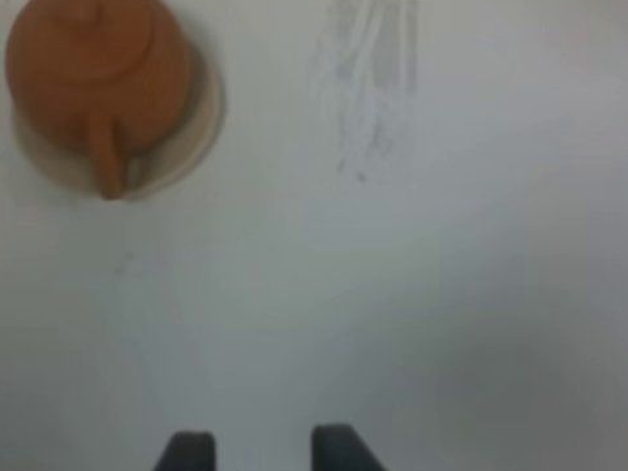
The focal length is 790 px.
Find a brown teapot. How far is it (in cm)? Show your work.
Position in the image: (97, 53)
Edges: (23, 8), (169, 130)
Apparent span = √((169 − 23)² + (130 − 8)²) = 190 px
Physical span ≈ 8.5 cm
Depth = focal length × physical span ÷ apparent span = 790 × 8.5 ÷ 190 = 35.3 cm
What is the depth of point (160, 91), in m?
0.369
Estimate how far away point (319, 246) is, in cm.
38.8
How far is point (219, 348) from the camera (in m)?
0.372
